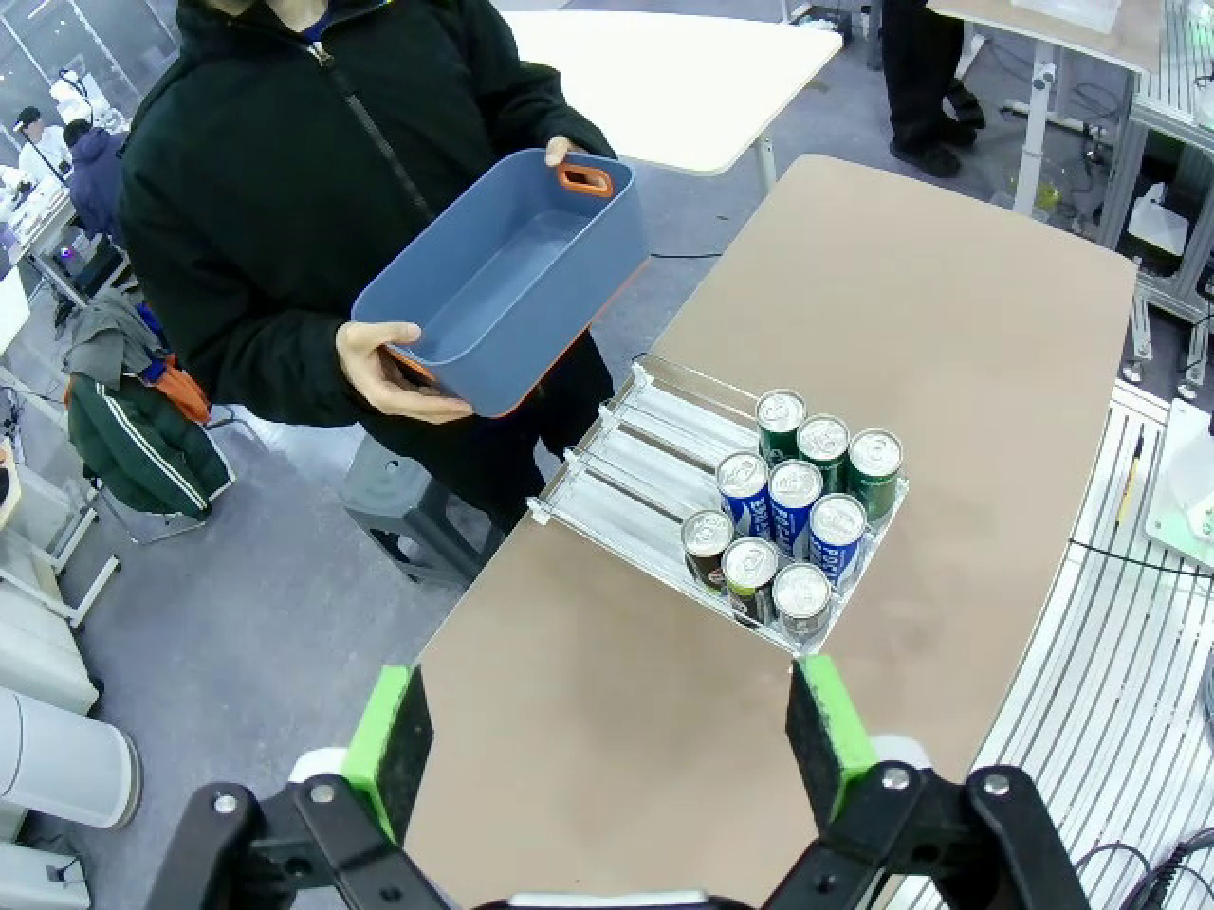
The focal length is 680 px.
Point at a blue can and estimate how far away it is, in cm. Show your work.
Location: (837, 516)
Opposite edges: (810, 540), (860, 540)
Apparent size = 860 - 810 = 50 px
Real size ≈ 4.5 cm
Depth = focal length · real size / apparent size = 680 · 4.5 / 50 = 61.2 cm
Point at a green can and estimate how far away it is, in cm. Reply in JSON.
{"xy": [875, 454], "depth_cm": 61.2}
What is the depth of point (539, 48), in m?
1.542
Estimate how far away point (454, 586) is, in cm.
185.2
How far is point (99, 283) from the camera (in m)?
3.460
